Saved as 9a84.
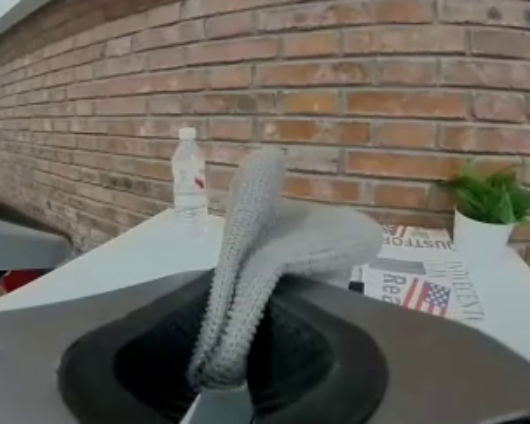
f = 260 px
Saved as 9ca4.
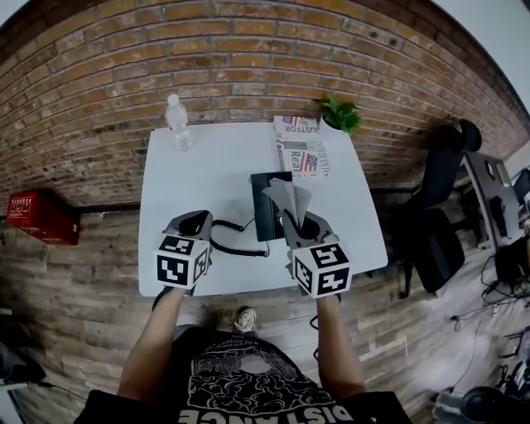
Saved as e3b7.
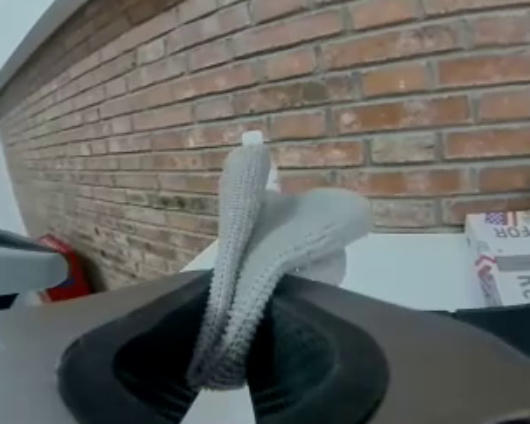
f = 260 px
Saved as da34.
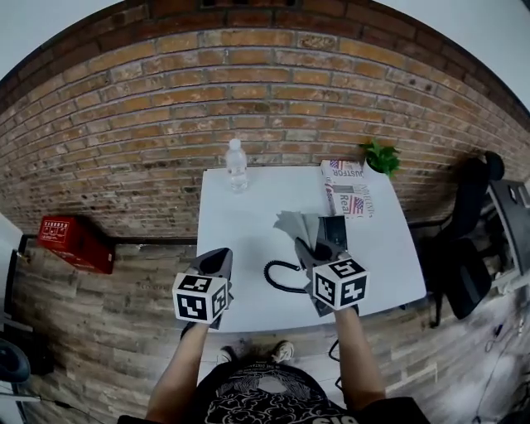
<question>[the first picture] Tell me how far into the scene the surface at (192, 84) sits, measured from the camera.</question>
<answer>About 55.5 cm from the camera.</answer>
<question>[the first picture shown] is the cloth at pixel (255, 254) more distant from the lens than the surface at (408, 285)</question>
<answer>No.</answer>
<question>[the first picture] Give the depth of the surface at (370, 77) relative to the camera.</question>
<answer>Approximately 44.3 cm.</answer>
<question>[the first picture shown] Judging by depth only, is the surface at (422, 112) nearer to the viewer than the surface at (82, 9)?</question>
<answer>Yes.</answer>
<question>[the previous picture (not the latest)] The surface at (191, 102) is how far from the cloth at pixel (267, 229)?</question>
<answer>My estimate is 55.1 cm.</answer>
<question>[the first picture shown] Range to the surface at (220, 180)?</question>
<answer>Maybe 62.5 cm.</answer>
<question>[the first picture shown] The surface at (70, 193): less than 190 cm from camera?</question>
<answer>Yes.</answer>
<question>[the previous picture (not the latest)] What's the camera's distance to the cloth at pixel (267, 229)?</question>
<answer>Somewhere near 10.9 cm.</answer>
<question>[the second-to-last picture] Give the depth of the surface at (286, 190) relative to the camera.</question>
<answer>Looks like 55.7 cm.</answer>
